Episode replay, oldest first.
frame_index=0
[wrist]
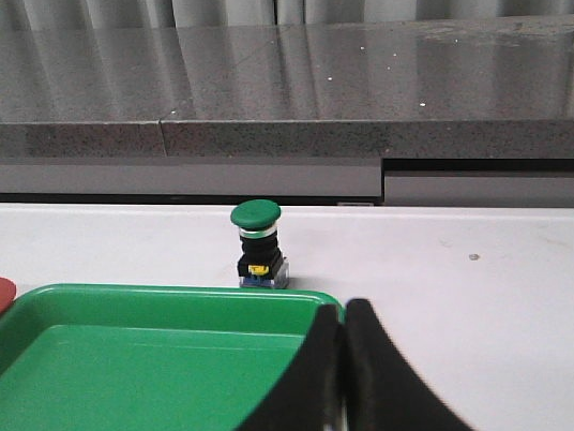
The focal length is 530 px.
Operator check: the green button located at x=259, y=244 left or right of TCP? left
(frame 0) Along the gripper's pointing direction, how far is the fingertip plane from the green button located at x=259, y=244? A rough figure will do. around 26cm
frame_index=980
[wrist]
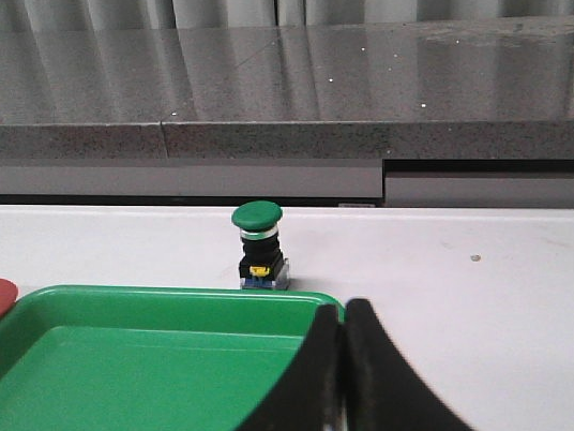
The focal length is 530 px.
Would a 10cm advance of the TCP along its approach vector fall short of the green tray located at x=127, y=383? yep
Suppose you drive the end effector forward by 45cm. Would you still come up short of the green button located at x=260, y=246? nope
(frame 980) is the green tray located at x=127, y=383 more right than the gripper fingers nope
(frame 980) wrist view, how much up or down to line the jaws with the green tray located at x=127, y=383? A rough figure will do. down 17cm
